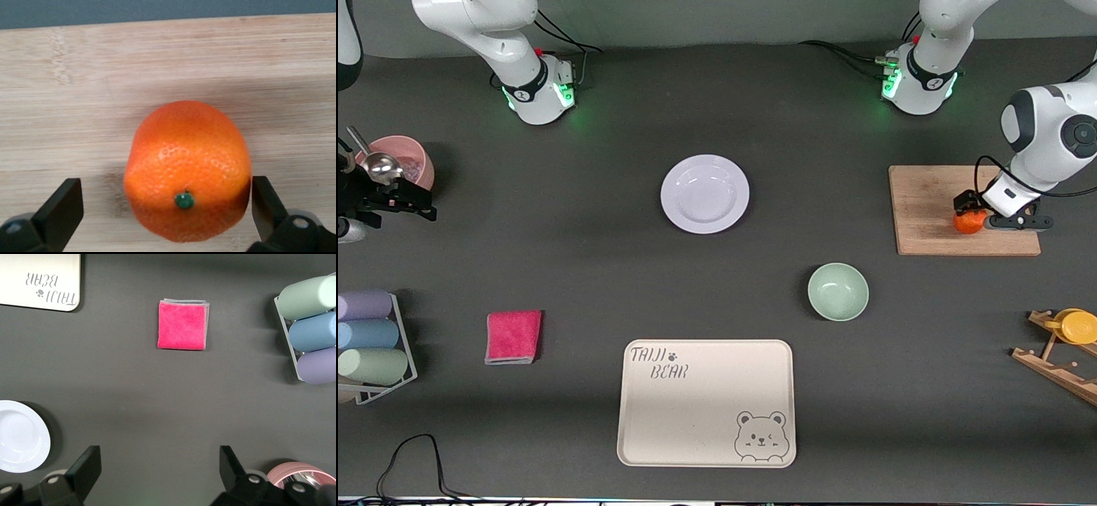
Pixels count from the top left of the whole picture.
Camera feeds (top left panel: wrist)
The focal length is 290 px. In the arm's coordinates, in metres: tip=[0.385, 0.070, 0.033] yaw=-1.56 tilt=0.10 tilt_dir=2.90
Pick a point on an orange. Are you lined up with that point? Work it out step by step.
Orange: pixel (187, 169)
Going straight down, the gripper lands at: (168, 196)
Offset right in the image ~ 0.011 m
Offset up in the image ~ 0.032 m
Image right, in the arm's axes = (cos(yaw), sin(yaw)) = (cos(-1.56), sin(-1.56)) = (0.011, -1.000)
Image up, in the arm's axes = (-sin(yaw), cos(yaw)) = (1.000, 0.011)
Move = offset right * image right + offset up * image up = 0.011 * (0.011, -1.000) + 0.032 * (1.000, 0.011) = (0.032, -0.011) m
New position = tip + move = (0.385, 0.070) + (0.032, -0.011) = (0.417, 0.059) m
Distance to move = sqrt(0.032**2 + (-0.011)**2) = 0.034 m
Lined up (within 0.02 m)? 0.034 >= 0.02, so no
